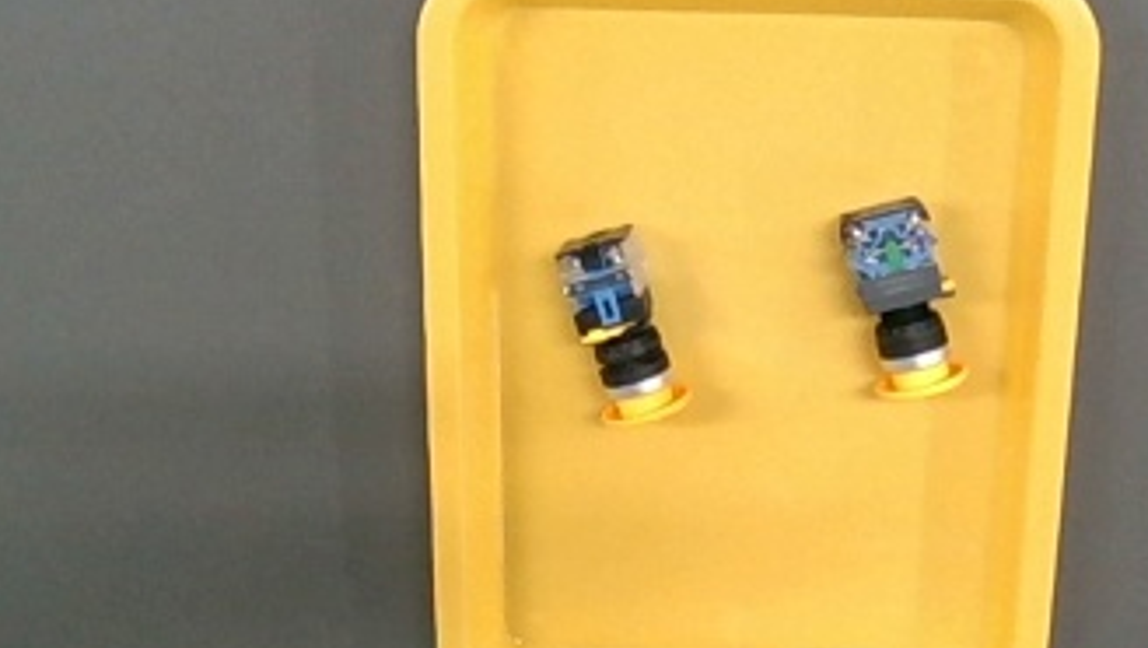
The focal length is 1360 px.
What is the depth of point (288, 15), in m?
0.558
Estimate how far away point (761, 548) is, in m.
0.607
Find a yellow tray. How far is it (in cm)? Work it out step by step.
Position in the image: (806, 555)
Edge pixels: (429, 333), (1073, 353)
Span in the image = sqrt((1073 - 429)^2 + (353 - 333)^2) = 644 px
True span ≈ 26.5 cm
Distance from the camera = focal length * true span / span in the image = 1360 * 26.5 / 644 = 56.0 cm
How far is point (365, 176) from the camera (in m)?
0.573
